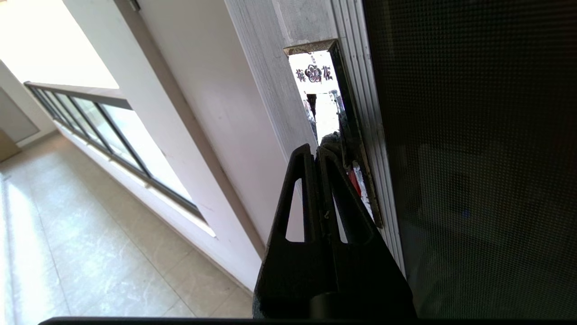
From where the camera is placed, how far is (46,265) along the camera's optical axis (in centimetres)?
266.5

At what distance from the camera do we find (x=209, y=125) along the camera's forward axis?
81.1 cm

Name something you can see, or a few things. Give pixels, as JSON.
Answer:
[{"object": "glass", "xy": [111, 135]}]

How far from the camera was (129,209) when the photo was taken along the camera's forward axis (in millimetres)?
2993

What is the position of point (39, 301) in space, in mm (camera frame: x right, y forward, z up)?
(-1989, 2297, -1104)

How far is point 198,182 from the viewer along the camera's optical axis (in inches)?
44.02

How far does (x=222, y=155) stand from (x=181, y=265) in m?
1.67

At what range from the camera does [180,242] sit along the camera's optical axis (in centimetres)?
242.1

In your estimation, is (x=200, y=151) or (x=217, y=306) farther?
(x=217, y=306)

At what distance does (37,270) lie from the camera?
265.0 cm

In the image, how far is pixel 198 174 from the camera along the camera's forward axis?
104.8 cm

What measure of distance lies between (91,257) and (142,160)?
1.12 m

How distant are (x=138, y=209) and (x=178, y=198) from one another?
1299 mm

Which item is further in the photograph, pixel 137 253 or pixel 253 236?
pixel 137 253

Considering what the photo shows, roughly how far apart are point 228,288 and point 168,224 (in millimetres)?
1018

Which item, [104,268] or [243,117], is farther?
[104,268]

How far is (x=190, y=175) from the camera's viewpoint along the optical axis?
1.13 meters

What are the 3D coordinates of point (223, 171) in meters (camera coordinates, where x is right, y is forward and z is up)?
(-0.214, 0.948, -0.027)
